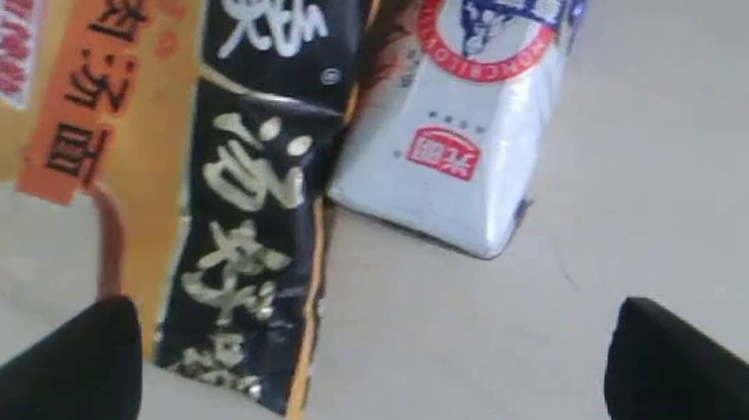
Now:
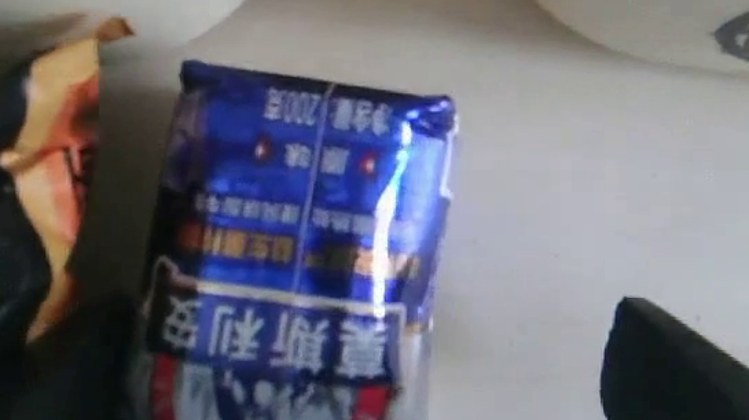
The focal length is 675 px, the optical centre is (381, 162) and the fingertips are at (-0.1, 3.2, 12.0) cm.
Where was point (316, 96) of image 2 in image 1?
out of view
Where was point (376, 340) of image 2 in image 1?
[555, 2]
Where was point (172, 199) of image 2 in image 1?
out of view
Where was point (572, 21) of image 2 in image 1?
out of view
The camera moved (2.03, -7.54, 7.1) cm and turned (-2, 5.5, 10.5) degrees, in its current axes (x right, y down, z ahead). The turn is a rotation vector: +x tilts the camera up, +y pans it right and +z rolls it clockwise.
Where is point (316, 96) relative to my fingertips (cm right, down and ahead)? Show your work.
Same point in image 1: out of view, so can't triangulate
Depth ≈ 10.0 cm
Right of the camera = (x − centre x) × depth ÷ focal length = (316 − 381) × 10.0 ÷ 675 = -1.0 cm
Down from the camera = (y − centre y) × depth ÷ focal length = (96 − 162) × 10.0 ÷ 675 = -1.0 cm
From the fingertips = (right, down, depth) − fingertips = (-1.0, -1.0, 10.0) − (-0.1, 3.2, 12.0) = (-0.9, -4.2, -2.0) cm
Would closing now pinch that exact spot? no
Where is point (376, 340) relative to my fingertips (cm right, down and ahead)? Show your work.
Same point in image 1: (555, 2)
Lens distortion: small
Without the rotation = (555, 2) rotated by (2, -5.5, -10.5) degrees = (455, -43)
Shift in y = -43 − 340 = -383 px
Pixels from centre = -43 − 162 = -205 px
Depth = (focal length × move down − pixels from centre × move ahead) ÷ shift = (675 × (-7.54) − (-205) × 7.1) ÷ (-383) = (-5089.5 − (-1455.5)) ÷ (-383) = -3634 ÷ (-383) = 9.5 cm
Right of the camera = (x − centre x) × depth ÷ focal length = (376 − 381) × 9.5 ÷ 675 = -0.1 cm
Down from the camera = (y − centre y) × depth ÷ focal length = (340 − 162) × 9.5 ÷ 675 = 2.5 cm
From the fingertips = (right, down, depth) − fingertips = (-0.1, 2.5, 9.5) − (-0.1, 3.2, 12.0) = (0.0, -0.7, -2.5) cm
Would closing now pinch that exact spot? maybe
